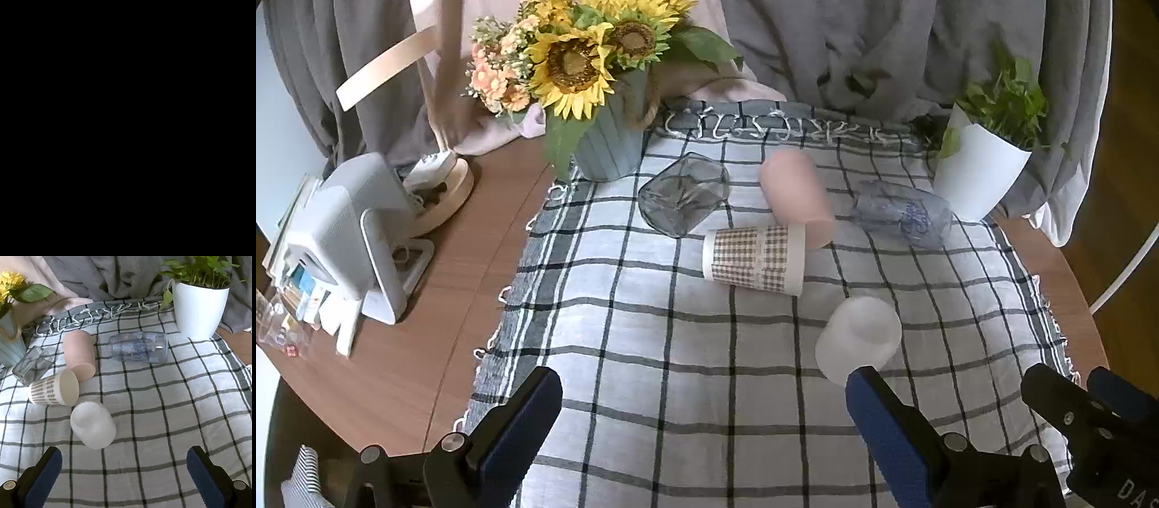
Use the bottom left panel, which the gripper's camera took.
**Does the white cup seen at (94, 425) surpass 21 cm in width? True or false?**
False

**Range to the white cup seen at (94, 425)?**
25.5 cm

